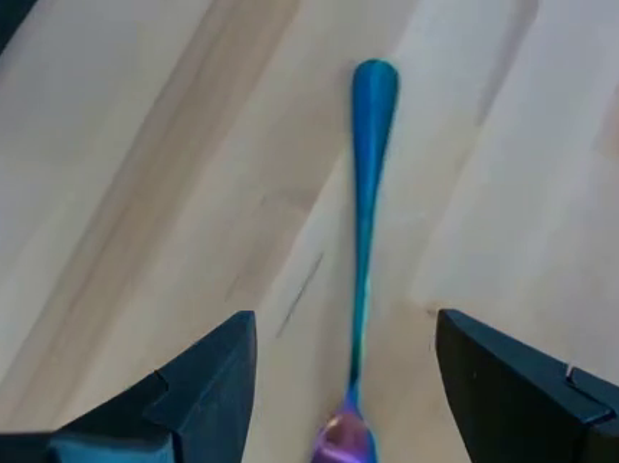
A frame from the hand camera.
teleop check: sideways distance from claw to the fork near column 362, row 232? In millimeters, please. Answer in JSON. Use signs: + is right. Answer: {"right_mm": 8}
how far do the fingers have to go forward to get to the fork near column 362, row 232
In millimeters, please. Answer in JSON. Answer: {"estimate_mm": 74}
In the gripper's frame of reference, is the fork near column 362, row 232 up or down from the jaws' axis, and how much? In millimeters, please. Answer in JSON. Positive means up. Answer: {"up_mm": 1}
